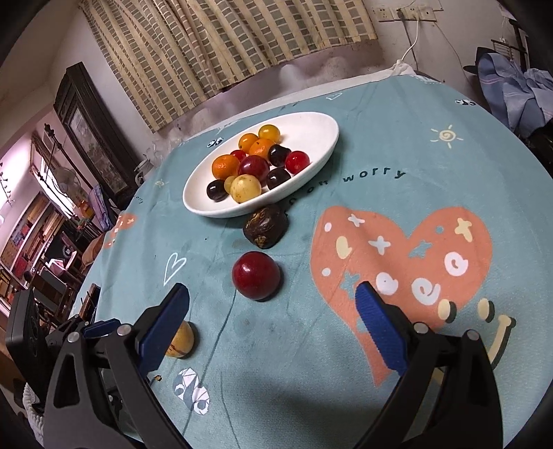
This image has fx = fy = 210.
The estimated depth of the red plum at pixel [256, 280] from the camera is 15.4 centimetres.
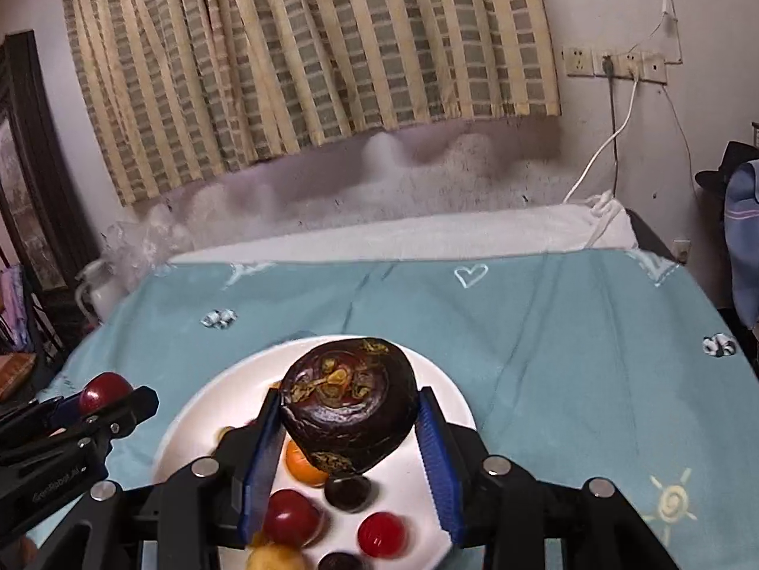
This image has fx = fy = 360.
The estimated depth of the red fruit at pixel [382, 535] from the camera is 18.2 centimetres.
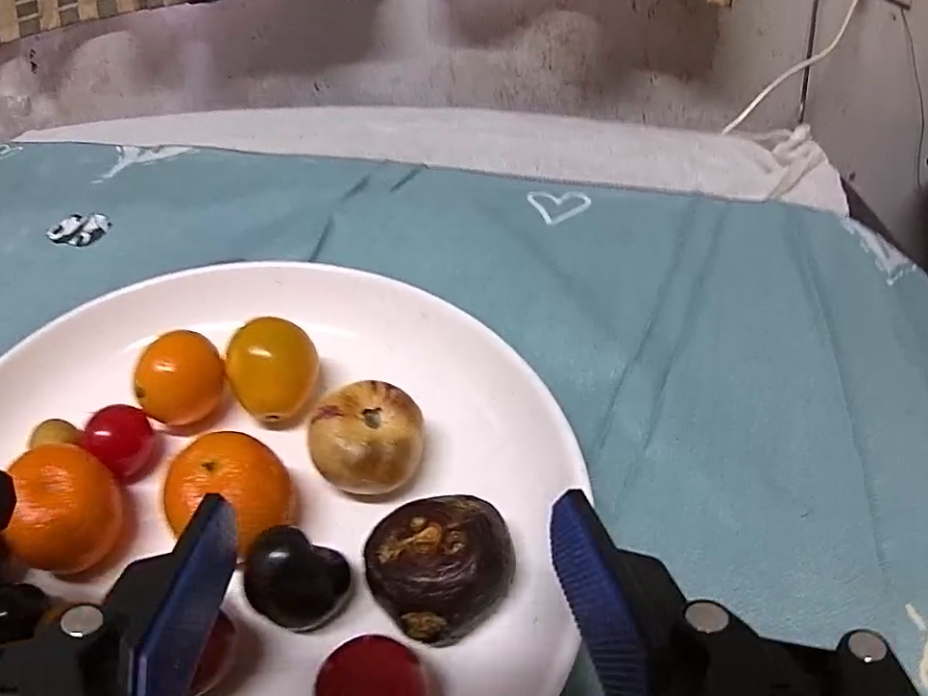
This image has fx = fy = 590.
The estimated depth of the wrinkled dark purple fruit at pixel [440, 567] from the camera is 15.7 centimetres.
